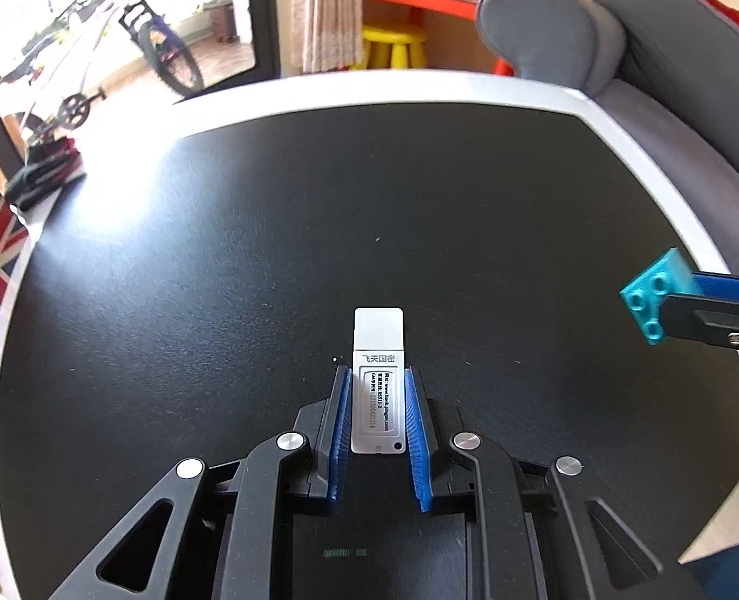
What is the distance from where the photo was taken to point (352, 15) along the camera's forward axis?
33.59 inches

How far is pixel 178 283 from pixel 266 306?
0.209 ft

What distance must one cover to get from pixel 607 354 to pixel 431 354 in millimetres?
112

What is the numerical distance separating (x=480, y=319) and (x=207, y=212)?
7.58 inches

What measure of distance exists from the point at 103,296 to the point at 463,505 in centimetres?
23.7

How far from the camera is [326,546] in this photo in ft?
0.38

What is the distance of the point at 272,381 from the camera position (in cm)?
15.3

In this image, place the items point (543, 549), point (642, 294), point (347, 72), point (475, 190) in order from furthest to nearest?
point (347, 72)
point (475, 190)
point (642, 294)
point (543, 549)

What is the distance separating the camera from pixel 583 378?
154mm

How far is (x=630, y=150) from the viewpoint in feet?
0.96

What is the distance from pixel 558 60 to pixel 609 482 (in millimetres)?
577

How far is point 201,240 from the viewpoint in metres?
0.20

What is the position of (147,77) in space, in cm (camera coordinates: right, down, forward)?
(-134.7, -132.1, 131.4)

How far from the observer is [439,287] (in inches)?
7.16

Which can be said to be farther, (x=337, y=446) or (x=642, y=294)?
(x=642, y=294)

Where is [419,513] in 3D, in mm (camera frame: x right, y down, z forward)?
(21, 94, 123)

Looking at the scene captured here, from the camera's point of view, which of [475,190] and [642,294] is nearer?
[642,294]

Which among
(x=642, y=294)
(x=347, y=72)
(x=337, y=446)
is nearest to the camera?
(x=337, y=446)

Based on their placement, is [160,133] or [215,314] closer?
[215,314]

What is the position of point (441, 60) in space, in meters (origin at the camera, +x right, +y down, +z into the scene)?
(0.319, -1.085, 1.194)

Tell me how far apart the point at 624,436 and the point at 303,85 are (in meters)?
0.43

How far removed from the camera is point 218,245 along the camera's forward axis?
0.638 feet

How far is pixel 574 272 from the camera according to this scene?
190mm
